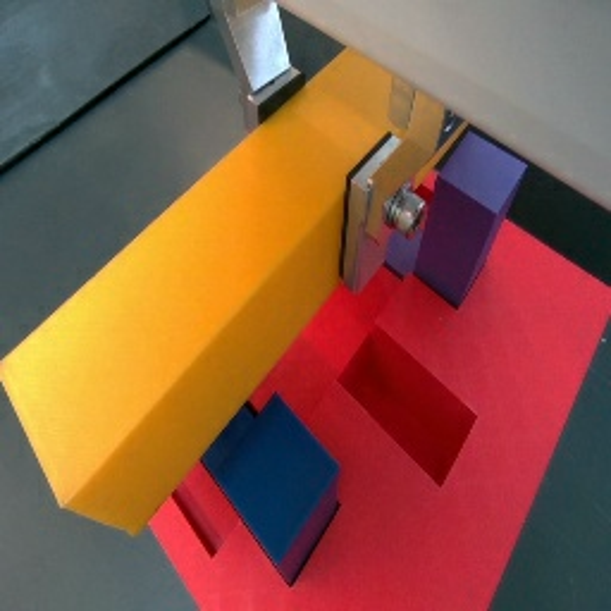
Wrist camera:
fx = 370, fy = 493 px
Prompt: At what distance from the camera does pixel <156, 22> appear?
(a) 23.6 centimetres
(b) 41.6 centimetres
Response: (b)

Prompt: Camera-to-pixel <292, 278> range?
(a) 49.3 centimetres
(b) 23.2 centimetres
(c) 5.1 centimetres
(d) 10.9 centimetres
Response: (d)

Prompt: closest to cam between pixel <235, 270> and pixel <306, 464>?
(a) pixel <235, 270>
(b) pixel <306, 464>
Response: (a)

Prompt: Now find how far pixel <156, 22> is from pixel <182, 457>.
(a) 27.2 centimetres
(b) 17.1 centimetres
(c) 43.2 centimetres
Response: (c)

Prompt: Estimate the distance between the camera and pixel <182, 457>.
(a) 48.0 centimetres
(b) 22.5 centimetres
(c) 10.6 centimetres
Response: (c)

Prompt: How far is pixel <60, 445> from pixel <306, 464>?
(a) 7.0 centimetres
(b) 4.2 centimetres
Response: (a)

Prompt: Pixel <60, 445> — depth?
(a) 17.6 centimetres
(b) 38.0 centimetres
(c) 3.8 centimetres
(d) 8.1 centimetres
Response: (d)

